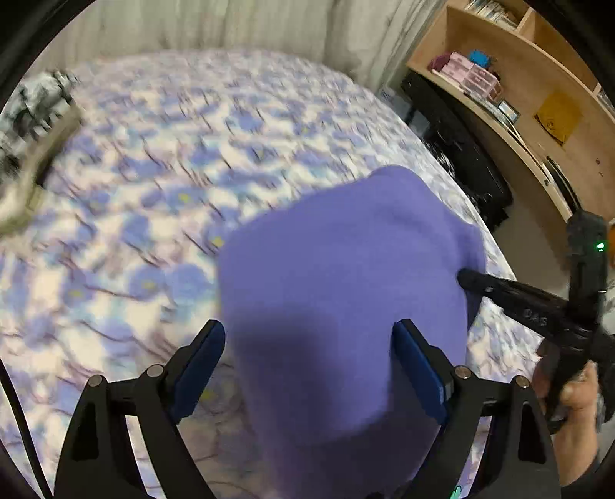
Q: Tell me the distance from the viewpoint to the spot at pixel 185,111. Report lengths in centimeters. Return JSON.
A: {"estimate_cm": 33}
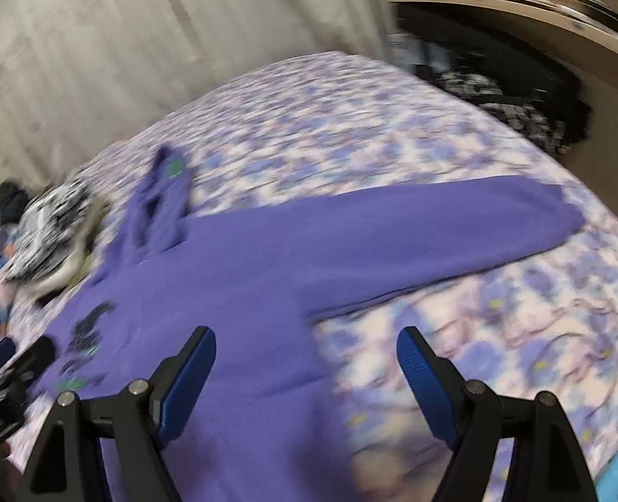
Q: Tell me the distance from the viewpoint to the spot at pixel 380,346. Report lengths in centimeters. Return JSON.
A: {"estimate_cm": 25}
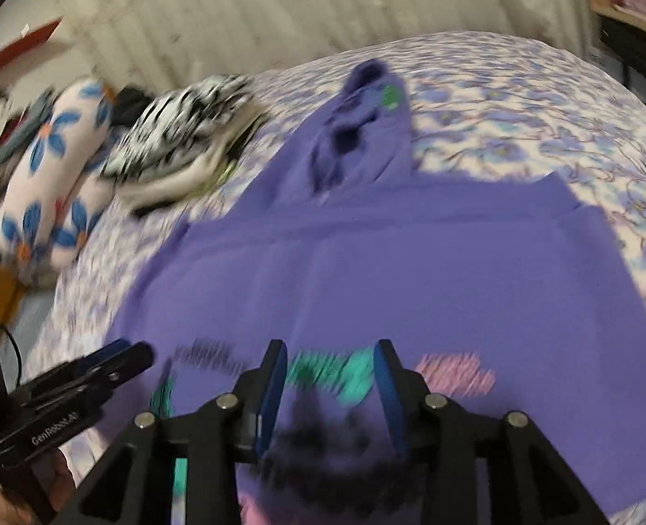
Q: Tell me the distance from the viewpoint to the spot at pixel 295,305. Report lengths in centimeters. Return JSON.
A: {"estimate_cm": 20}
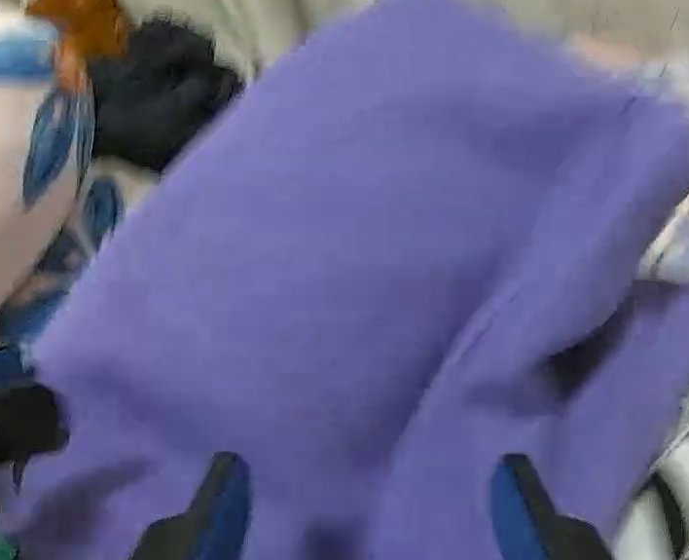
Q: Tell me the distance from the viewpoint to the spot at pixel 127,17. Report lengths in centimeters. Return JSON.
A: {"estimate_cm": 113}
